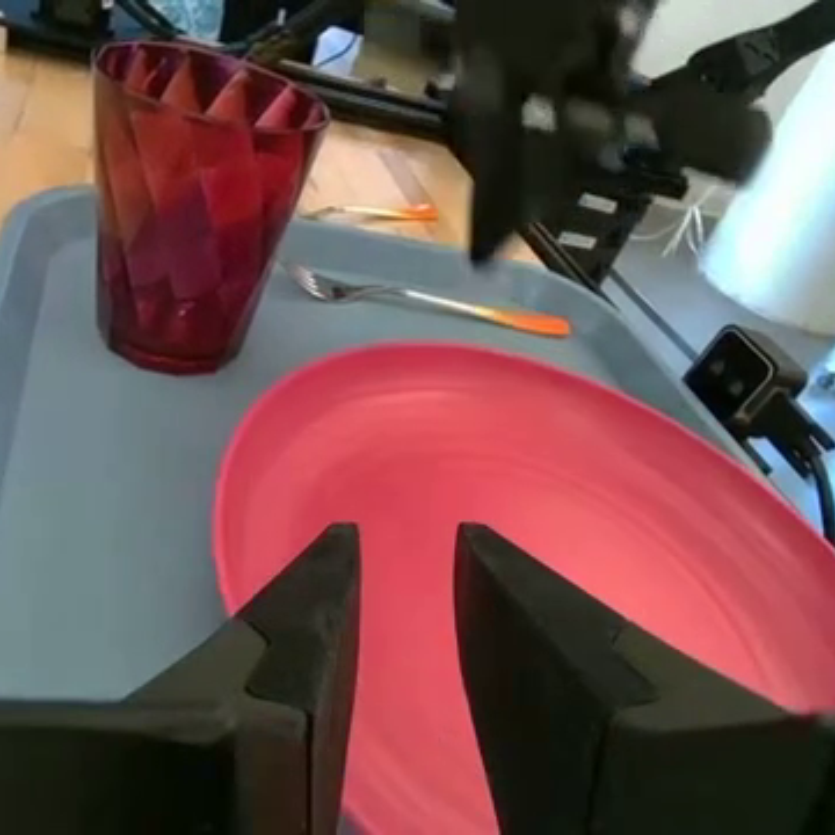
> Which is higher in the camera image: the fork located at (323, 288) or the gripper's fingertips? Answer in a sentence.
In the camera image, the fork located at (323, 288) appears higher than the gripper's fingertips.
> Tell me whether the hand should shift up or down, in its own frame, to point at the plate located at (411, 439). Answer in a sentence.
It's down.
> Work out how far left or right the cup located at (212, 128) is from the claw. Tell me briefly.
5.3 centimeters left, more or less.
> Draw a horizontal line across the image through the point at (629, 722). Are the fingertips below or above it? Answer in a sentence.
In the image, the fingertips are above the point at (629, 722).
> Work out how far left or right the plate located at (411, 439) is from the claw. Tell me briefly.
2.3 centimeters right, more or less.
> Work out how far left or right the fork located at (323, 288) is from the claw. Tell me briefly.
1.8 centimeters left, more or less.
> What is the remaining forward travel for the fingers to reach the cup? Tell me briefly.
About 17.9 centimeters along the axis.
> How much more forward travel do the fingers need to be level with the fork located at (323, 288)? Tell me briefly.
33.5 centimeters.
